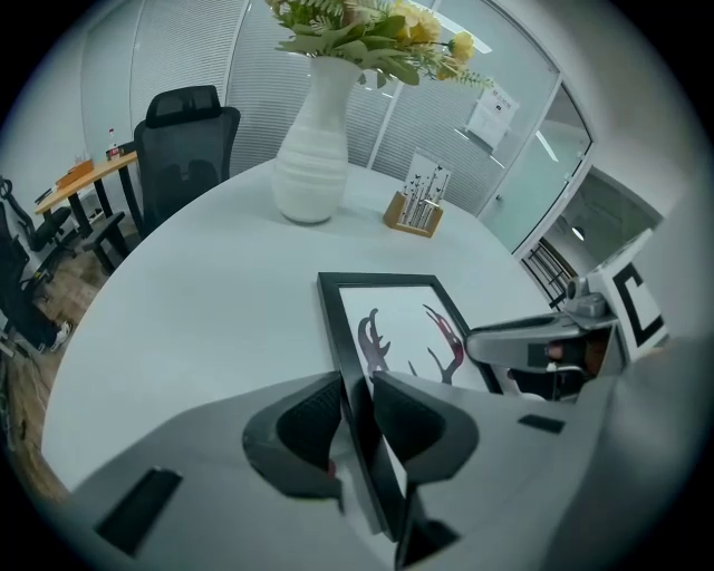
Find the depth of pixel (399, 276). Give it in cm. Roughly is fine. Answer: Roughly 18 centimetres.
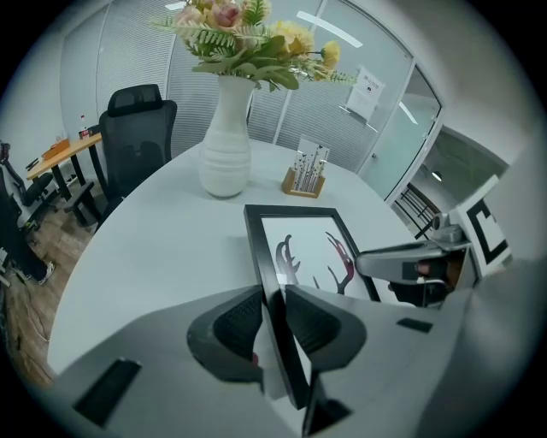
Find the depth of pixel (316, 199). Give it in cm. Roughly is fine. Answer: Roughly 35 centimetres.
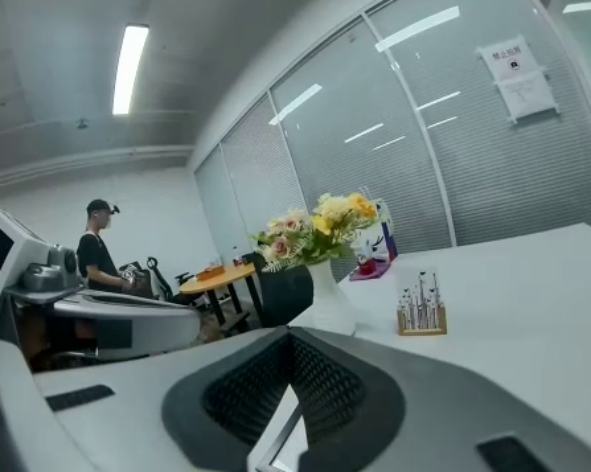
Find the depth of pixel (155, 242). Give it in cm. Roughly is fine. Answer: Roughly 303 centimetres.
